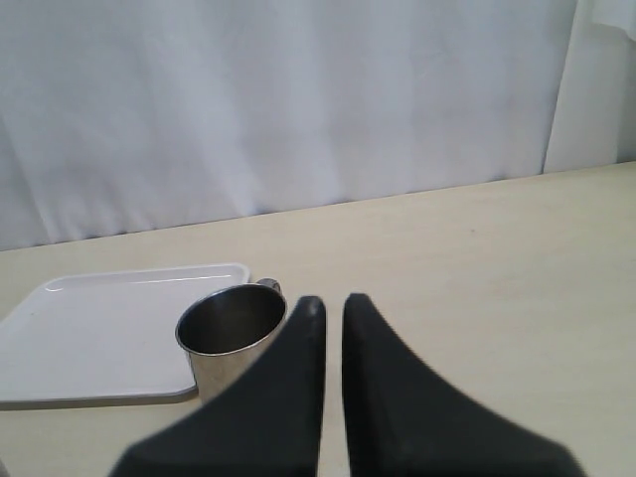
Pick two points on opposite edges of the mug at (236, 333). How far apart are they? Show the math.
True size: about 7.8 cm
Edges: (189, 357), (285, 309)
Size in the image = sqrt((285 - 189)^2 + (357 - 309)^2) = 107 px
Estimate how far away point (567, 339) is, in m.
0.41
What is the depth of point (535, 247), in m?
0.55
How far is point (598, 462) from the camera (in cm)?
31.0
